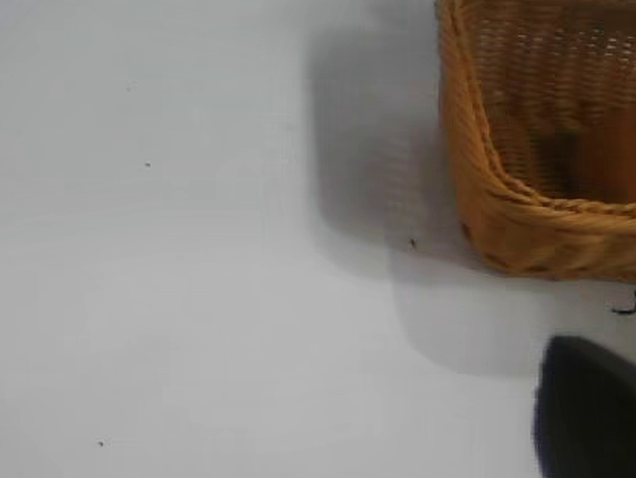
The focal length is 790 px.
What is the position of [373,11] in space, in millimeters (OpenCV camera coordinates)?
(38, -157, 549)

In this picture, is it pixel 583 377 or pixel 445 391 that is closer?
pixel 583 377

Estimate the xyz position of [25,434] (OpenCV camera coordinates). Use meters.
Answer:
(-0.121, 0.081, 0.323)

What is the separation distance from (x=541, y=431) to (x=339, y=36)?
1.419ft

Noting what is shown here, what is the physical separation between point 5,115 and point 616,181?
336mm

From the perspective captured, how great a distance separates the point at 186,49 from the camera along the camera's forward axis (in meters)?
0.493

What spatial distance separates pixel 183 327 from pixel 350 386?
82mm

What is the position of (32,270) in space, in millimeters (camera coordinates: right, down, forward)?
(-137, 15, 374)

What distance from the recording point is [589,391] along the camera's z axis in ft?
0.362

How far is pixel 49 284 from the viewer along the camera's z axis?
0.370m

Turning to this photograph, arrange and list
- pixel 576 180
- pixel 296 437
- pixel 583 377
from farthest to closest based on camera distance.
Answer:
pixel 576 180 → pixel 296 437 → pixel 583 377

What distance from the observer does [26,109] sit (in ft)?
1.442

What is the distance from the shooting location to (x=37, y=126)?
43.3 cm

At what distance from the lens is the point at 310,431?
345 mm

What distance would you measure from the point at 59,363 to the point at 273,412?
0.097m

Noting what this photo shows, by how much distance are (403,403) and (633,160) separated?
7.56 inches

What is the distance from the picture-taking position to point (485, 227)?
14.90 inches

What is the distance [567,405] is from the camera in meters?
0.117

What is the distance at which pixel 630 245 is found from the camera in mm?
369

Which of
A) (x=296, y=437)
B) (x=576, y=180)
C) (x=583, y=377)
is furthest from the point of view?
(x=576, y=180)

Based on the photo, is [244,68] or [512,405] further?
[244,68]

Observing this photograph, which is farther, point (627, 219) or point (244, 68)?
point (244, 68)

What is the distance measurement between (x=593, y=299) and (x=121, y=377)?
24.1cm
